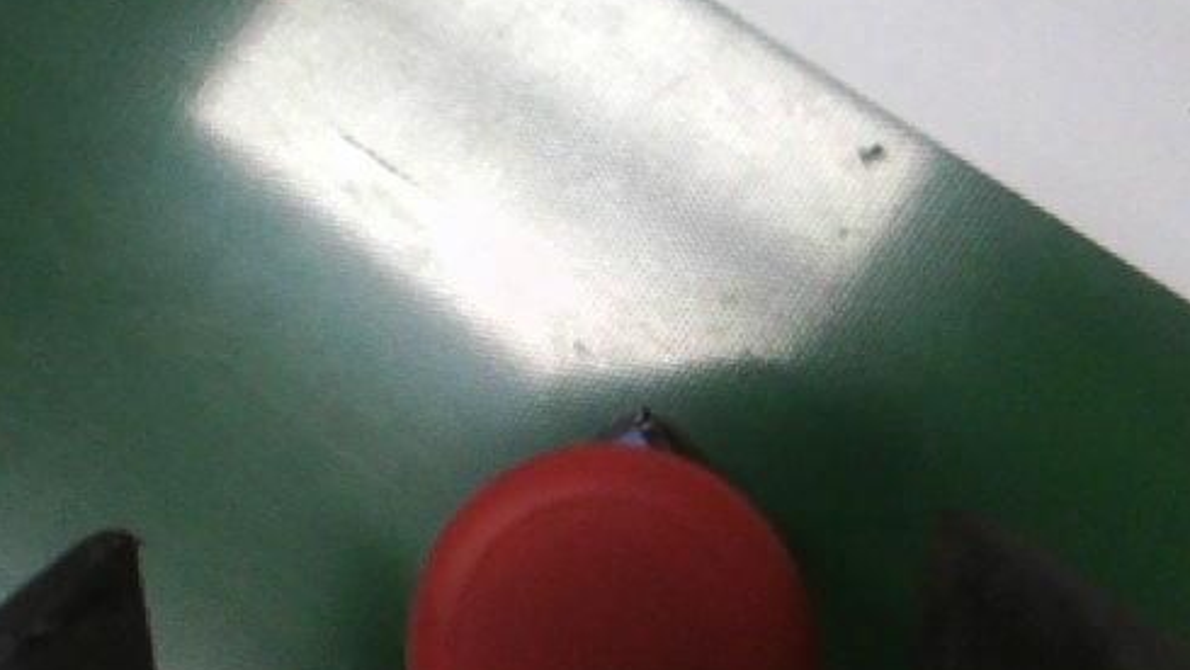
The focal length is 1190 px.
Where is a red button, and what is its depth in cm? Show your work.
Position in the image: (613, 629)
Edges: (409, 659), (814, 659)
Size in pixels = 814 - 409 = 405 px
Real size ≈ 3.9 cm
Distance from the camera = focal length · real size / size in pixels = 1190 · 3.9 / 405 = 11.5 cm
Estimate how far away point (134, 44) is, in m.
0.203
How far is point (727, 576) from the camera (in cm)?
11.2
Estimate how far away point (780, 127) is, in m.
0.188
